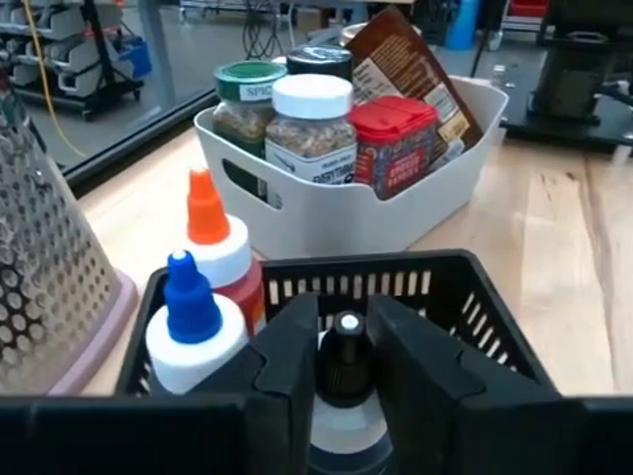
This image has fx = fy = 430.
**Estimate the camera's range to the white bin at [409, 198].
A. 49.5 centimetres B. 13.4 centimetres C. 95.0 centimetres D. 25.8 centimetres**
D.

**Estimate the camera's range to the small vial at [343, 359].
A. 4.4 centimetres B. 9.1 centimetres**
B.

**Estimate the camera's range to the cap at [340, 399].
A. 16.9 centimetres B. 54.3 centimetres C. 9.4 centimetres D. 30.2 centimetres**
C.

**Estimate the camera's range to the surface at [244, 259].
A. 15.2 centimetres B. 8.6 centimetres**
A.

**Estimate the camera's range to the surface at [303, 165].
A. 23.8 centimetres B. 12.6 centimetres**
A.

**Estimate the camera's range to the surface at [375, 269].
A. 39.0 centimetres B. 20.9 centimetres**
B.

